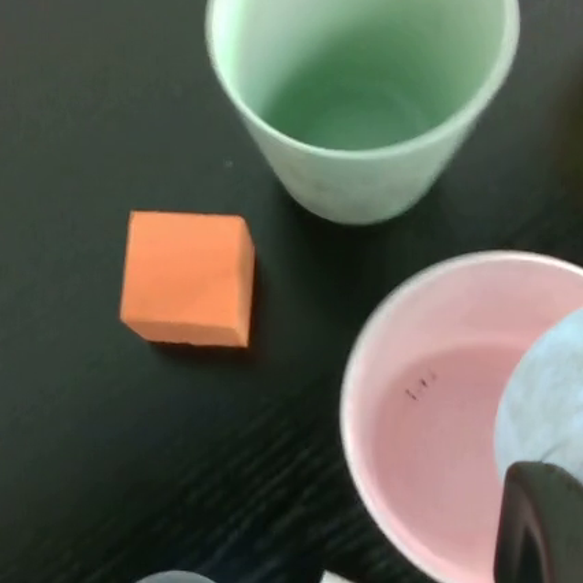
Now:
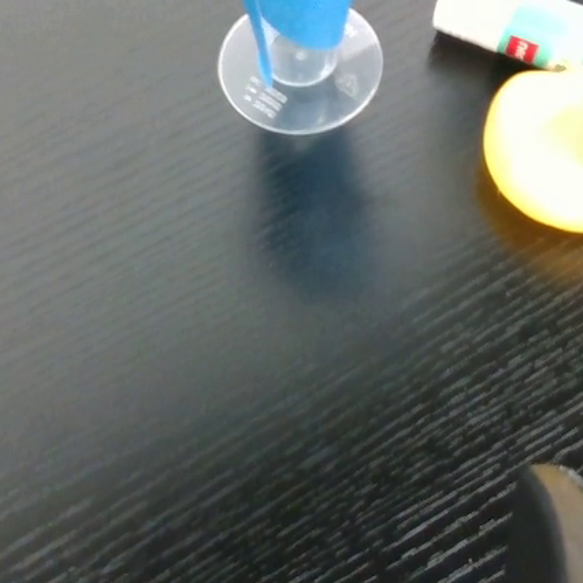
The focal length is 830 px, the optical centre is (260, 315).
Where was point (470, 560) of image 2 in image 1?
out of view
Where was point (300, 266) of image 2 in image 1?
out of view
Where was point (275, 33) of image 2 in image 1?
out of view
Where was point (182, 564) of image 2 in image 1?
out of view
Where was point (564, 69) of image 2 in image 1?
out of view
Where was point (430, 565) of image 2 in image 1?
out of view
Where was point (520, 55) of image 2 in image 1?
out of view
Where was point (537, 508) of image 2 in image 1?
on the gripper
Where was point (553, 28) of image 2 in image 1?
out of view
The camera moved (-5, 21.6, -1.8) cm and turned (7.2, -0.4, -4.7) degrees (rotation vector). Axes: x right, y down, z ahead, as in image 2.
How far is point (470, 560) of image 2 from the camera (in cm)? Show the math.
Same point in image 1: out of view, so can't triangulate
Depth by eye ≈ 20.4 cm
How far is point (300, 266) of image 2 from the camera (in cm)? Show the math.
Same point in image 1: out of view, so can't triangulate
Depth by eye ≈ 24.1 cm
